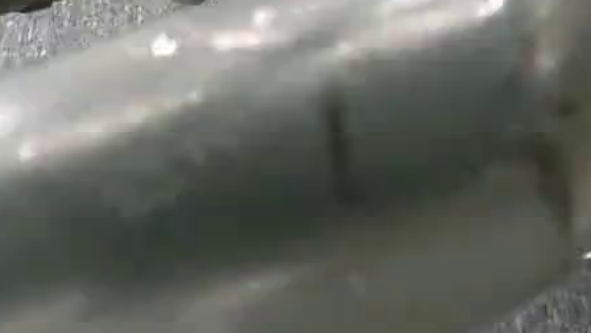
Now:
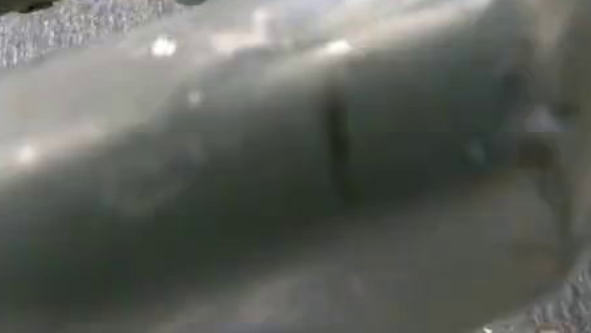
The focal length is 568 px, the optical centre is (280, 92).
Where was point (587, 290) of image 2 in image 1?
out of view
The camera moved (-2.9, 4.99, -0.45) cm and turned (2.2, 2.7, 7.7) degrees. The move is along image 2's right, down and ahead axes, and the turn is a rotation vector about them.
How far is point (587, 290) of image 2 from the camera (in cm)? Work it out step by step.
Match in image 1: out of view, so can't triangulate
Depth ≈ 56.4 cm
